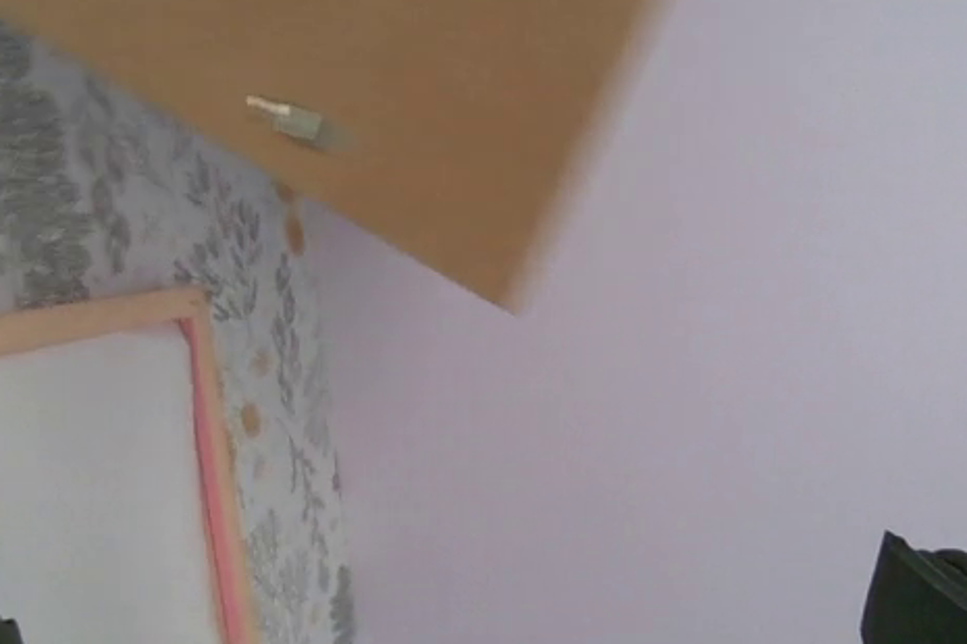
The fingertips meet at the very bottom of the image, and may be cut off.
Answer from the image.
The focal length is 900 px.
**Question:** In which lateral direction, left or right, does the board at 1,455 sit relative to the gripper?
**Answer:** Left

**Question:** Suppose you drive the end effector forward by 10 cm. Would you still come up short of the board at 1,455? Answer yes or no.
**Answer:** Yes

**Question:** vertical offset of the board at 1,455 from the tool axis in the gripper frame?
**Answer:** Down 12.8 cm

